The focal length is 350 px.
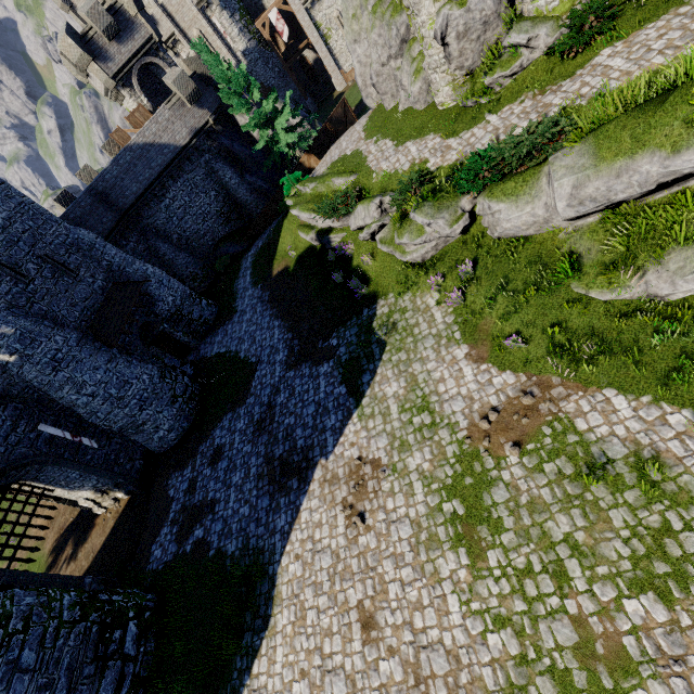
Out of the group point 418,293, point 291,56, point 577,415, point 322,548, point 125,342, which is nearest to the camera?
point 577,415

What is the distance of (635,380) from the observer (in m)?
8.40

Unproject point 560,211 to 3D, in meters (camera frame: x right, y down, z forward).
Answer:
(5.97, -3.78, 9.73)

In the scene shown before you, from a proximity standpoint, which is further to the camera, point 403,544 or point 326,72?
point 326,72

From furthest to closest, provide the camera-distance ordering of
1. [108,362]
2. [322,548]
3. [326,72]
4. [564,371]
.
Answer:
[326,72] > [108,362] > [322,548] > [564,371]

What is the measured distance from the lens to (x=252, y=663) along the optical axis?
10.4 meters

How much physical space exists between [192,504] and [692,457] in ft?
58.0

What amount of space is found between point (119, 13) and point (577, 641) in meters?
41.7

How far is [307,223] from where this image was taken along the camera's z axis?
22.8 m

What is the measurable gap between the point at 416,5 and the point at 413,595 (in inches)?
857

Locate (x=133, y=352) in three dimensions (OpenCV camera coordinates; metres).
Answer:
(-12.49, 0.35, 20.34)

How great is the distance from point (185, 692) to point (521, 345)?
49.8ft

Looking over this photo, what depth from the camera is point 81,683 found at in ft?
37.1

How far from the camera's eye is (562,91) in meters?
11.6

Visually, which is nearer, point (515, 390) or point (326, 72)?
point (515, 390)

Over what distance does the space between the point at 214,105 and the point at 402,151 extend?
2017 cm

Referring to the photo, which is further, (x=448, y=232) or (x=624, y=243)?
(x=448, y=232)

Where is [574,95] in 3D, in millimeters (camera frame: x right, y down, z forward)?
(6941, -7670, 10602)

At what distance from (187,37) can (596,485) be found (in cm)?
5216

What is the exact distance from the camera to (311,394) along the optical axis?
1492 centimetres

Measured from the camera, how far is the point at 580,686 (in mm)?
6406

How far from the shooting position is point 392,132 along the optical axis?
19203 millimetres

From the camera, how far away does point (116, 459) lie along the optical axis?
1973 cm
